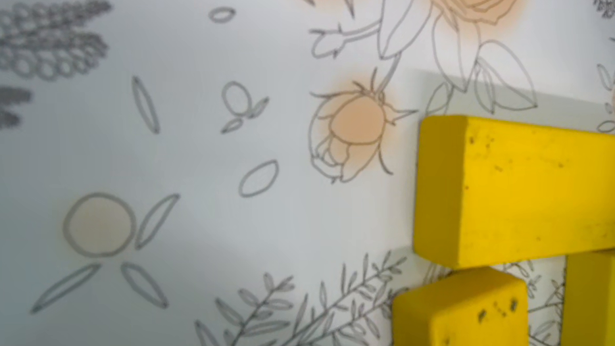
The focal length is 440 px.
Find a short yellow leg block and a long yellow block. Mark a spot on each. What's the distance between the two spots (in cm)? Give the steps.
Short yellow leg block: at (610, 279), depth: about 12.4 cm
Long yellow block: at (522, 191), depth: about 9.9 cm
Difference across the image: about 4.1 cm
Depth difference = 12.4 - 9.9 = 2.5 cm
Straight-line distance = sqrt(difference across the image^2 + depth difference^2) = sqrt(4.1^2 + 2.5^2) = 4.8 cm
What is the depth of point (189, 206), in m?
0.07
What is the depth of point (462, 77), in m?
0.11
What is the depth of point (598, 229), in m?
0.12
